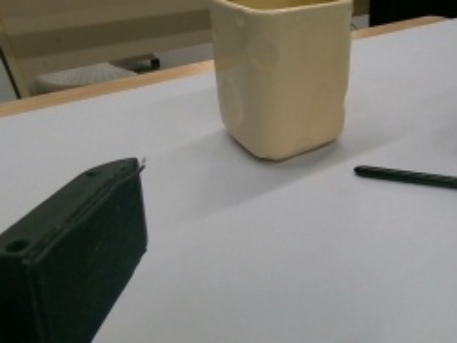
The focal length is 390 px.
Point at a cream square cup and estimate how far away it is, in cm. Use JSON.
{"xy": [280, 22], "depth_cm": 23.2}
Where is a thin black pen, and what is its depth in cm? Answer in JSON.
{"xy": [418, 178], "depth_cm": 26.5}
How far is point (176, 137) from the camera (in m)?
0.33
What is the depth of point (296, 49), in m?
0.25
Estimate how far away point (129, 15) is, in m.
1.35
